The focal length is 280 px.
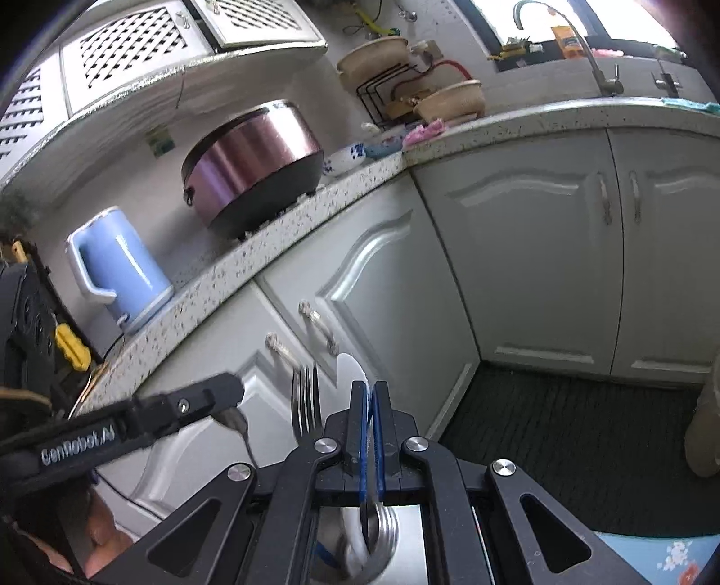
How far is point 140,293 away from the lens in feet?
1.287

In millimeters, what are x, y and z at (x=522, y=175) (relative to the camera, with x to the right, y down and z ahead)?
(314, -283, 425)

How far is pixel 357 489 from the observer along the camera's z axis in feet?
0.215

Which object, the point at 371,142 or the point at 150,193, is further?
the point at 371,142

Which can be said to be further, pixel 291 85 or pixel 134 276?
pixel 291 85

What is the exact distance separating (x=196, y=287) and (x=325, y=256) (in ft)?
0.704

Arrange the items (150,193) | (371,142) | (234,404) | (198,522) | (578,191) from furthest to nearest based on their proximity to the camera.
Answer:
(371,142) → (150,193) → (578,191) → (234,404) → (198,522)

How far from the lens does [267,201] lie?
450mm

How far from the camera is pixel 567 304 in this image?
0.547 metres

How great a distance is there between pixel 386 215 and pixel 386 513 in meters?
0.518

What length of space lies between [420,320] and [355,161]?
1.659 feet

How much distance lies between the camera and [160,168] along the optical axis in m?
0.559

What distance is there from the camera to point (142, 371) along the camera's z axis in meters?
0.244

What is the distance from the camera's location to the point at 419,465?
0.072 metres

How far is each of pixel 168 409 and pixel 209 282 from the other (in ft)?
0.812

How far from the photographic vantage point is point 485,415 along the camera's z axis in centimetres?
77.3

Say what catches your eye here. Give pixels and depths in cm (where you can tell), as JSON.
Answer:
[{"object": "steel cup", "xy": [387, 527], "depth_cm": 12.4}, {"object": "fork", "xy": [306, 400]}, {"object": "white spoon", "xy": [351, 371]}, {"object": "cooker", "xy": [252, 161], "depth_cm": 39.1}, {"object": "blue kettle", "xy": [121, 270]}]

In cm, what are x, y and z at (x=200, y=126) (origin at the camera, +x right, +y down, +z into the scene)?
(-51.8, -61.6, 60.9)
